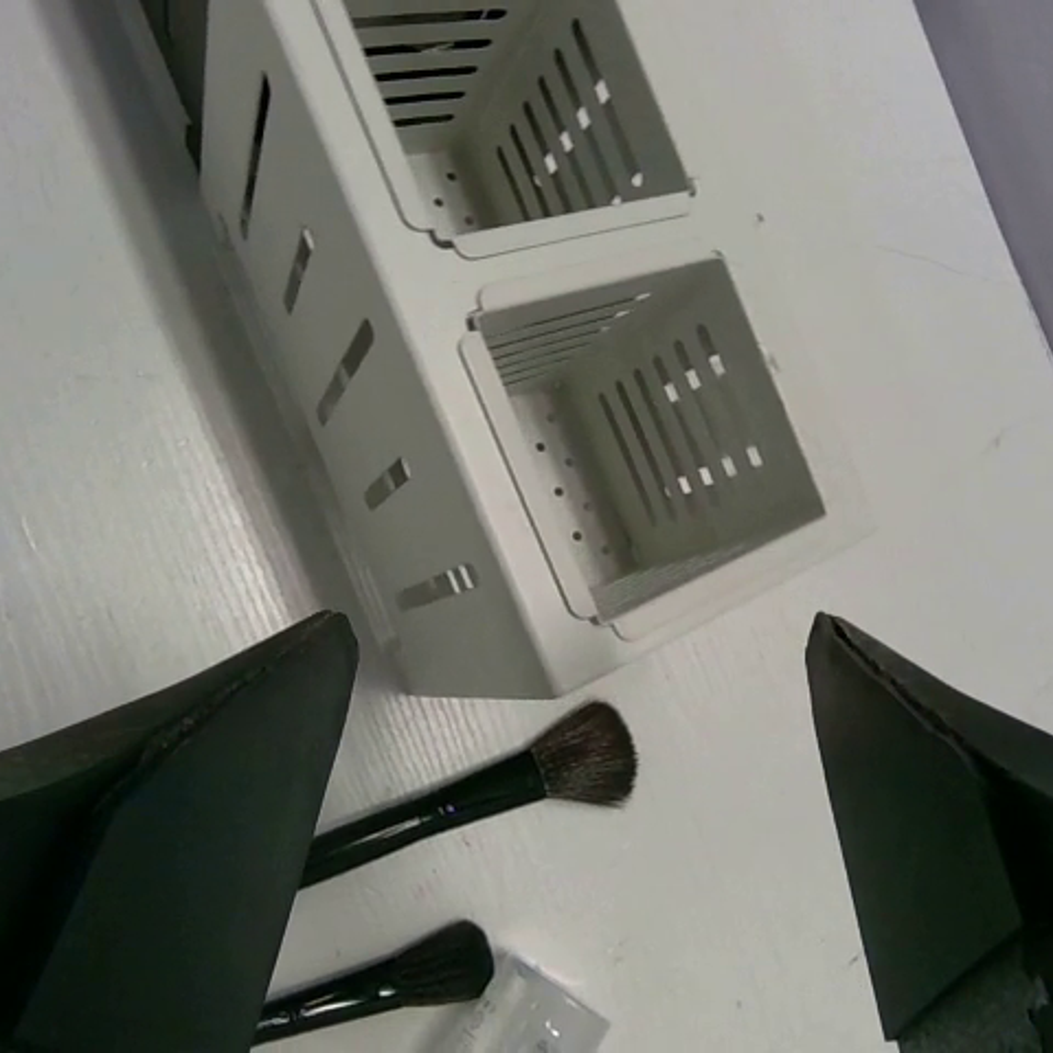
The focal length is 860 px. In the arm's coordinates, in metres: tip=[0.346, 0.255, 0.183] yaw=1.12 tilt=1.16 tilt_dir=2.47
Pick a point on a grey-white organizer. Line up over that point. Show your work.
Grey-white organizer: at (507, 439)
Where the gripper would land: (375, 681)
Error right in the image ≈ -0.003 m
Error up in the image ≈ 0.045 m
Image right, in the arm's axes = (cos(yaw), sin(yaw)) = (cos(1.12), sin(1.12)) = (0.436, 0.900)
Image up, in the arm's axes = (-sin(yaw), cos(yaw)) = (-0.900, 0.436)
Move = error right × image right + error up × image up = -0.003 × (0.436, 0.900) + 0.045 × (-0.900, 0.436) = (-0.042, 0.017) m
Goal = tip + move = (0.346, 0.255) + (-0.042, 0.017) = (0.304, 0.272) m
Distance to move = √((-0.042)² + 0.017²) = 0.045 m
Lined up before the move (within 0.02 m)? 0.045 ≥ 0.02, so no
